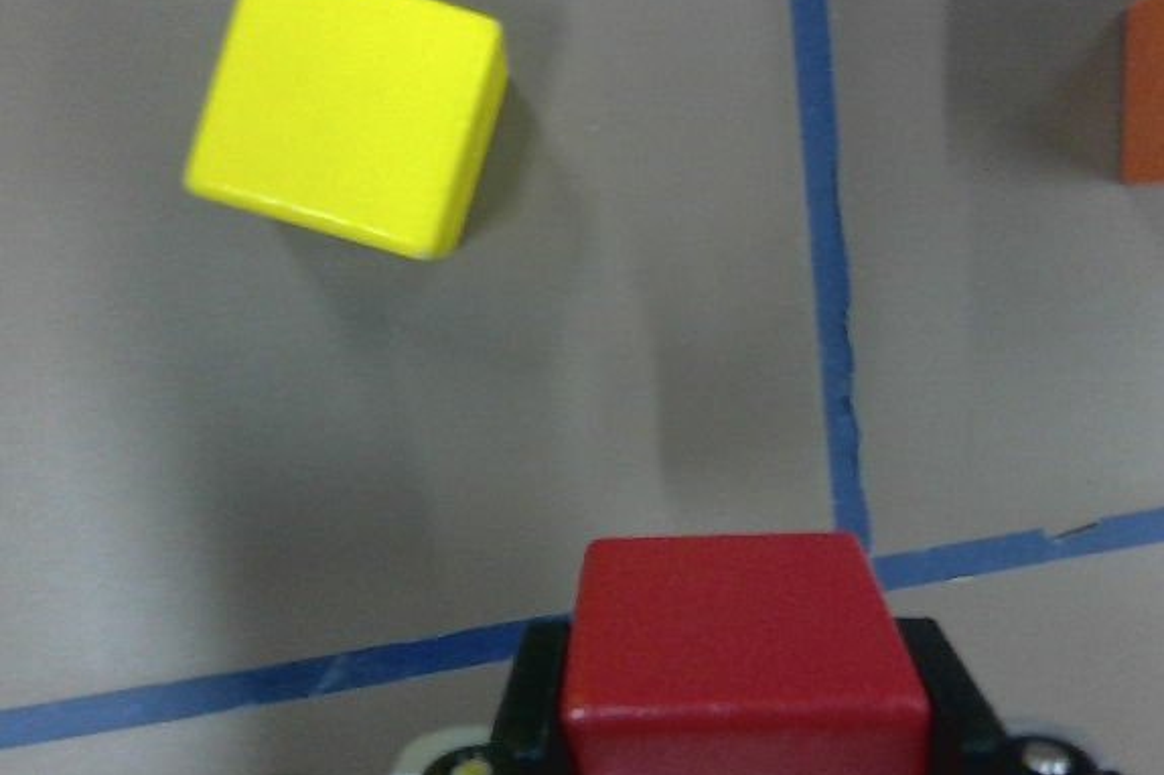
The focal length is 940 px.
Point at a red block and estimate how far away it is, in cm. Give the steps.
Location: (741, 684)
Opposite edges: (566, 675), (915, 675)
Apparent size = 915 - 566 = 349 px
Actual size ≈ 4.4 cm
Distance = focal length * actual size / apparent size = 940 * 4.4 / 349 = 11.9 cm
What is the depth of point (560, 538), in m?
0.244
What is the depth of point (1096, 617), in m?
0.264
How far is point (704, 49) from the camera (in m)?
0.238
